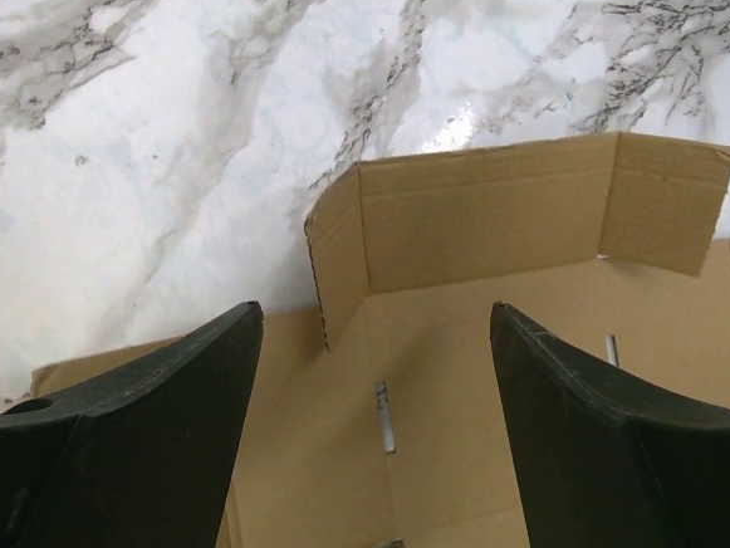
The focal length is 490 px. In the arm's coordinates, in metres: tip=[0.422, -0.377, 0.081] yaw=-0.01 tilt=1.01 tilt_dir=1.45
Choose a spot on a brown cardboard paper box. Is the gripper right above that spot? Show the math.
Brown cardboard paper box: pixel (421, 240)
Spot straight below the gripper: (359, 314)
Offset right in the image ≈ 0.023 m
Offset up in the image ≈ 0.028 m
Image right, in the arm's axes = (cos(yaw), sin(yaw)) = (cos(-0.01), sin(-0.01)) = (1.000, -0.010)
Image up, in the arm's axes = (-sin(yaw), cos(yaw)) = (0.010, 1.000)
Move = offset right × image right + offset up × image up = 0.023 × (1.000, -0.010) + 0.028 × (0.010, 1.000) = (0.023, 0.028) m
New position = tip + move = (0.422, -0.377) + (0.023, 0.028) = (0.445, -0.349) m
Distance to move = √(0.023² + 0.028²) = 0.036 m
Lined up (within 0.02 m)? 0.036 ≥ 0.02, so no
